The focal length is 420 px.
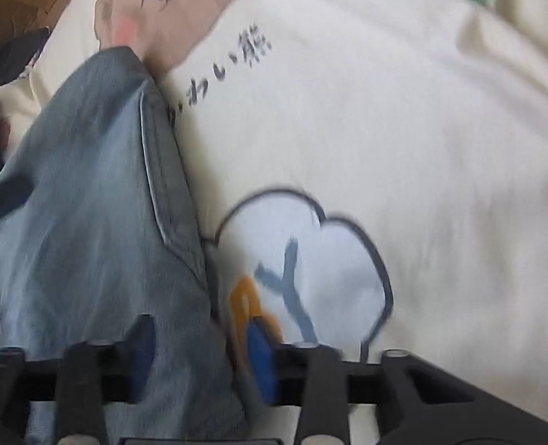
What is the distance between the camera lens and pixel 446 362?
5.32 inches

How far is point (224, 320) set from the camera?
21.3cm

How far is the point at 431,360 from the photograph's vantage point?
13.9cm

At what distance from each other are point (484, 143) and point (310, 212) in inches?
3.27

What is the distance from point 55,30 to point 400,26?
1.616 ft

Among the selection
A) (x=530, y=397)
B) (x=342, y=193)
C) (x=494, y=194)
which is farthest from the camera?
(x=342, y=193)

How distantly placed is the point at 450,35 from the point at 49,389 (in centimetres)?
17.9

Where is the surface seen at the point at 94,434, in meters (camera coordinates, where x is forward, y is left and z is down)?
(0.055, 0.027, 0.034)

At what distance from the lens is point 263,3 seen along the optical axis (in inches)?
8.48

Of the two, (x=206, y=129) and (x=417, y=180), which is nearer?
(x=417, y=180)

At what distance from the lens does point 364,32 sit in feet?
0.57

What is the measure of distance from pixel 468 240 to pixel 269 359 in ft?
0.28

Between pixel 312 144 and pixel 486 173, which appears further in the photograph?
pixel 312 144

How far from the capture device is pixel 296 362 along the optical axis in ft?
0.32

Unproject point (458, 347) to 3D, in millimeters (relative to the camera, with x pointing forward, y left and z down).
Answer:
(133, -67, 44)

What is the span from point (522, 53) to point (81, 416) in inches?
6.78

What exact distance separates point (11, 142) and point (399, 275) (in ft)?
1.71

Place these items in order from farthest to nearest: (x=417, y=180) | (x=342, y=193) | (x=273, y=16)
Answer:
(x=273, y=16)
(x=342, y=193)
(x=417, y=180)

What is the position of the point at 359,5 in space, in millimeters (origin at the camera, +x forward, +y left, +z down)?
(174, -44, -101)

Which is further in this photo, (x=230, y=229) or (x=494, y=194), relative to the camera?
(x=230, y=229)

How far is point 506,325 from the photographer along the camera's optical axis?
122 millimetres

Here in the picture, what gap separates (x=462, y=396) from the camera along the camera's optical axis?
0.07m

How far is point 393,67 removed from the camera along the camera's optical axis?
0.16 meters
